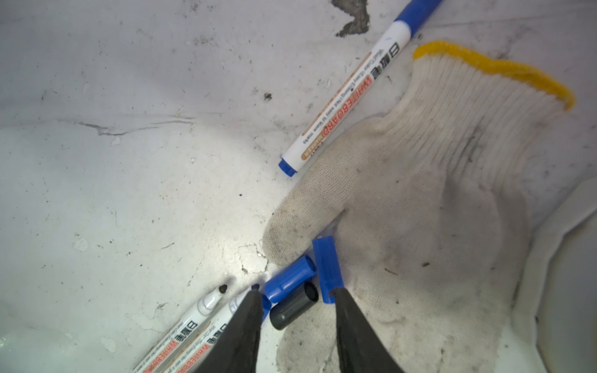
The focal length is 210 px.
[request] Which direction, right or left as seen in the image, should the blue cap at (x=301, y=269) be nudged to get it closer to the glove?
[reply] right
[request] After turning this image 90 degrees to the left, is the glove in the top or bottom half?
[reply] top
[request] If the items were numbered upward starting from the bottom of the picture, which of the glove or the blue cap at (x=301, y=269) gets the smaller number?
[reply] the blue cap
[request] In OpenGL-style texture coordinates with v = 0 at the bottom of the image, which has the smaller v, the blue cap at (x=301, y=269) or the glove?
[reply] the blue cap
